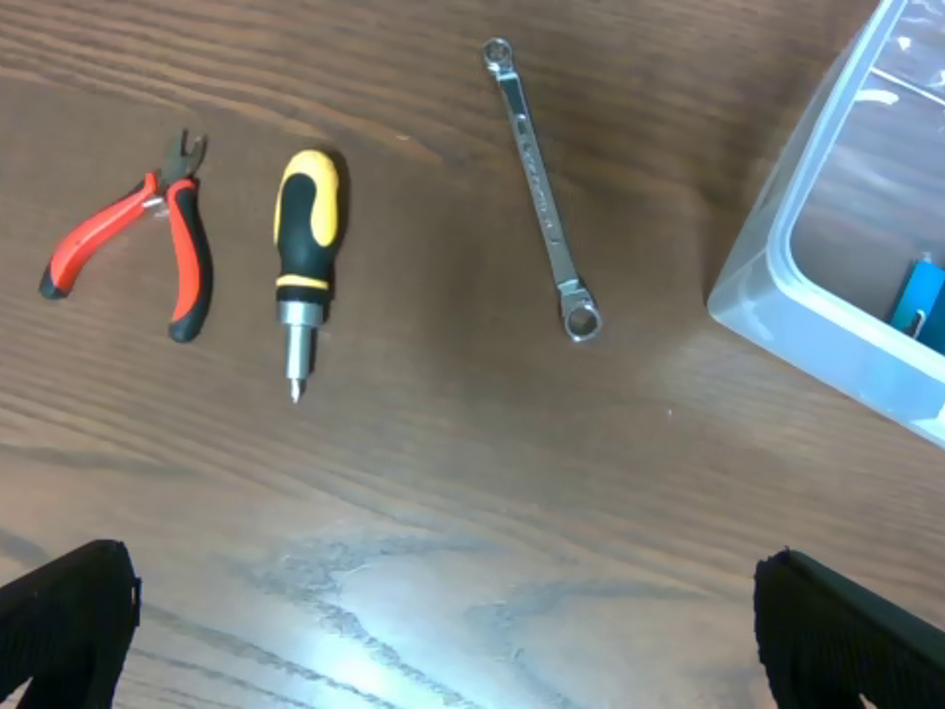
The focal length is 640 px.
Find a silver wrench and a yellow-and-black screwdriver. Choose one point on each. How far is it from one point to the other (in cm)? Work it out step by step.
Silver wrench: at (581, 316), depth ≈ 31.6 cm
Yellow-and-black screwdriver: at (306, 229), depth ≈ 30.0 cm
Gap across the image ≈ 13.8 cm
Depth gap = 31.6 − 30.0 = 1.6 cm
Total distance = √(gap across the image² + depth gap²) = √(13.8² + 1.6²) = 13.9 cm
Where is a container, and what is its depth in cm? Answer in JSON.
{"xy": [922, 176], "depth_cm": 32.1}
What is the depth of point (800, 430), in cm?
30.6
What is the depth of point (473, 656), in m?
0.295
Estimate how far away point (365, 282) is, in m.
0.322
